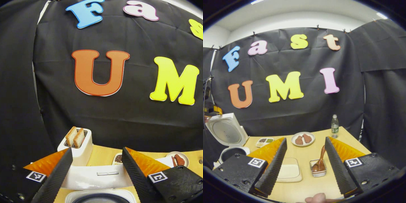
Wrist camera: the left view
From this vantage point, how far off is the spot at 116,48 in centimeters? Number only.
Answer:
50.2
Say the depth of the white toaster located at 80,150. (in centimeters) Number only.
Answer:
38.0
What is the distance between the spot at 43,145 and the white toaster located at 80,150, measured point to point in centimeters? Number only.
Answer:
46.3
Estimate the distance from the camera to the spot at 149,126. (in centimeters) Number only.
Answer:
59.7
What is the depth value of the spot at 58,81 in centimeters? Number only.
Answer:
59.2
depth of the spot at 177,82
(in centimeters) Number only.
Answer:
50.0
